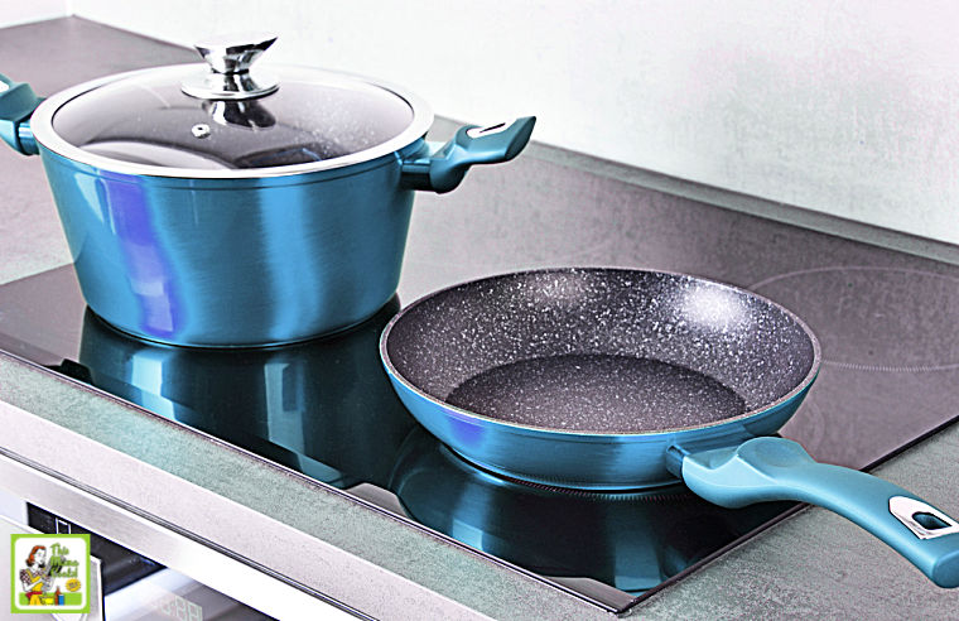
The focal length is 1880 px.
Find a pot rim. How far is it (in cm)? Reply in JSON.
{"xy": [155, 171], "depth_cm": 109.8}
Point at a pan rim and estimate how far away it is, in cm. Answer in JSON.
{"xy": [600, 433], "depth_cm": 97.7}
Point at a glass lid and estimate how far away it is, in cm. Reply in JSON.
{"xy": [235, 118], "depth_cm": 117.9}
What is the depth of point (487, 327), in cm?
117.0
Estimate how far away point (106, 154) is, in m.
1.126
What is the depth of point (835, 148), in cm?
143.3
